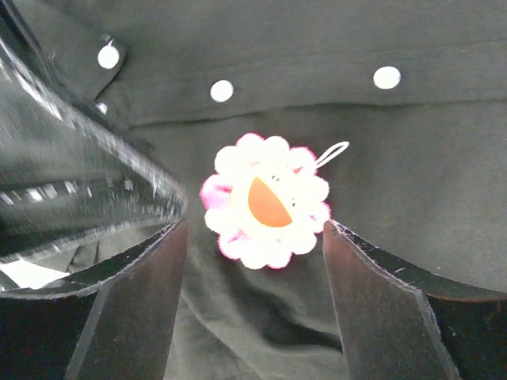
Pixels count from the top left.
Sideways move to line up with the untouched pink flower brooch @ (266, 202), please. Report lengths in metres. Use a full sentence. I need to move sideways to line up with the untouched pink flower brooch @ (266, 202), and the move is 0.006 meters right.
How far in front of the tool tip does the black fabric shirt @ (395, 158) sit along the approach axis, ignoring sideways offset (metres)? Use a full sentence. Ignoring sideways offset, the black fabric shirt @ (395, 158) is ahead of the fingertips along the gripper's axis by 0.040 meters.
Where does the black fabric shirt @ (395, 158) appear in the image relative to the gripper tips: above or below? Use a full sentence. In the image, the black fabric shirt @ (395, 158) is above the gripper tips.
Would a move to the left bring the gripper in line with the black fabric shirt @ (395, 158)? No.
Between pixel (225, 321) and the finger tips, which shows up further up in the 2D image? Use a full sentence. In the 2D image, the finger tips appear further up.
